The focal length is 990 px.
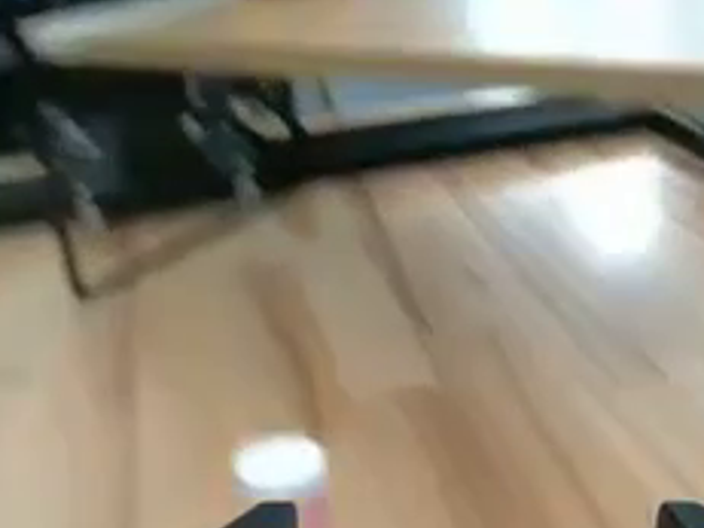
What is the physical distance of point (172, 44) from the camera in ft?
1.480

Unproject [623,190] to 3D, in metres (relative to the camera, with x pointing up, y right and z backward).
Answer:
(0.046, 0.175, -0.639)

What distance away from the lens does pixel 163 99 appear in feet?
2.231

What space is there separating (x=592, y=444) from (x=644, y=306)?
4.87 inches

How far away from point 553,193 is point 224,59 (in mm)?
283

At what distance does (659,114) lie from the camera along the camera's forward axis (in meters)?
0.731

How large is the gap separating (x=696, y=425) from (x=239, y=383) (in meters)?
0.203

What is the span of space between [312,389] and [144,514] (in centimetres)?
10.3

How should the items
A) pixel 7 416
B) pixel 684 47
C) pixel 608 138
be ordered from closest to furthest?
pixel 684 47, pixel 7 416, pixel 608 138

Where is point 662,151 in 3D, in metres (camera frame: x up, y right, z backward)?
(0.078, 0.220, -0.701)

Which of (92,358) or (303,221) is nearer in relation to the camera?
(92,358)

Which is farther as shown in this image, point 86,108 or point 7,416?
point 86,108

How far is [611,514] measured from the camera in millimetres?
342

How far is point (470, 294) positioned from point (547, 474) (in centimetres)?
16.7

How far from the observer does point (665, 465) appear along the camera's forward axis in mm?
363

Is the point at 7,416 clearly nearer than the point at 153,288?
Yes

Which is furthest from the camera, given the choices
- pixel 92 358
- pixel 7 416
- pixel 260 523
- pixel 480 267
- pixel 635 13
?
pixel 480 267

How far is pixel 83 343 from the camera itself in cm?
51.6

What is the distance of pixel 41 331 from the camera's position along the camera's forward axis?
533 mm

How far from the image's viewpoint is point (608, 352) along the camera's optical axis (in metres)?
0.447

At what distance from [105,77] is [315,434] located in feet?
1.161

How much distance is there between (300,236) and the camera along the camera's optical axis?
62.3 cm

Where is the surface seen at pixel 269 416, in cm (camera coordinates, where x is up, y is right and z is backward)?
(-6.7, -3.5, -42.8)
